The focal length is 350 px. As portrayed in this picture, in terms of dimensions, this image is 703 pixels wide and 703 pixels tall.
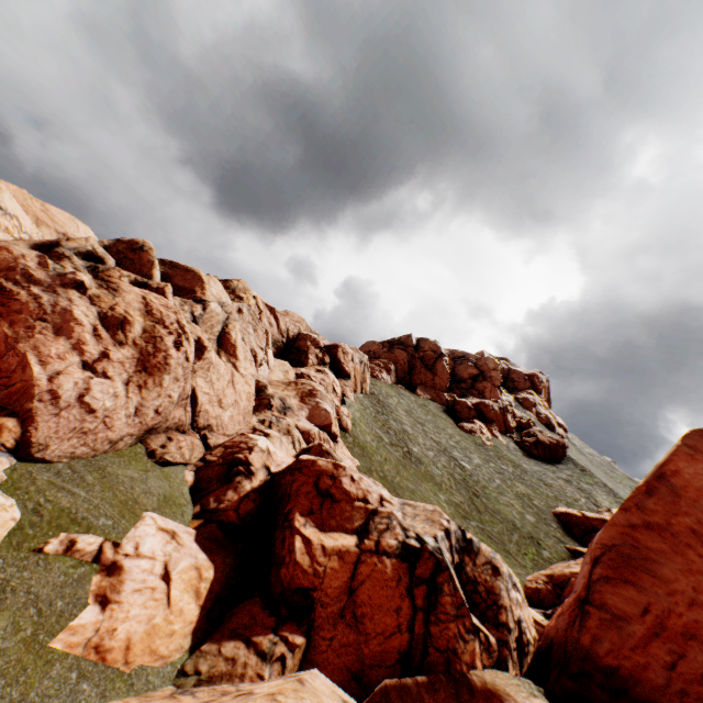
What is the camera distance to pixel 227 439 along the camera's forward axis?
1652 cm

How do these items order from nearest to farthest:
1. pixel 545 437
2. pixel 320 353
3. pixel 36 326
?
pixel 36 326 < pixel 320 353 < pixel 545 437

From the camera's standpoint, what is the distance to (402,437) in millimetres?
40344

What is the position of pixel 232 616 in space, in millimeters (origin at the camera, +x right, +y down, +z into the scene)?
(-3361, 7482, 9914)

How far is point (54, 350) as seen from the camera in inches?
434

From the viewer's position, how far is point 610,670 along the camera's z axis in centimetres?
1117

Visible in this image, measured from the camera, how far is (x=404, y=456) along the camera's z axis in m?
36.5

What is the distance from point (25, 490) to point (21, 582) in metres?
2.38

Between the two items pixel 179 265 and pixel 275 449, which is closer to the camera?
pixel 275 449

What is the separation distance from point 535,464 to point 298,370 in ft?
126

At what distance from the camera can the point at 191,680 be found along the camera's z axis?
828 centimetres

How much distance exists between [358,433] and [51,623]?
91.4 feet

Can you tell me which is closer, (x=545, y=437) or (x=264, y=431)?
(x=264, y=431)

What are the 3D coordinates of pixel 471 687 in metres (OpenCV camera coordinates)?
(2.94, 8.20, 8.59)

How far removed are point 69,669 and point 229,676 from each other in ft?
11.1

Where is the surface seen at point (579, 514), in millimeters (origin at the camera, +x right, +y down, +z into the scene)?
(23445, 16779, 36156)

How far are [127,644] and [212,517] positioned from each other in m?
4.16

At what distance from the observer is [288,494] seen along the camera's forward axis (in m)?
13.0

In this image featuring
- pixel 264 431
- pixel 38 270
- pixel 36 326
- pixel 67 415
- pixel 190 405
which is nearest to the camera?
pixel 67 415

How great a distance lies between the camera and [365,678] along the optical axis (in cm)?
984

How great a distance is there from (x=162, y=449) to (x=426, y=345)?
192 feet

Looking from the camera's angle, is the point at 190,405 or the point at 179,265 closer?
the point at 190,405

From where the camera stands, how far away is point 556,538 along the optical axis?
1299 inches
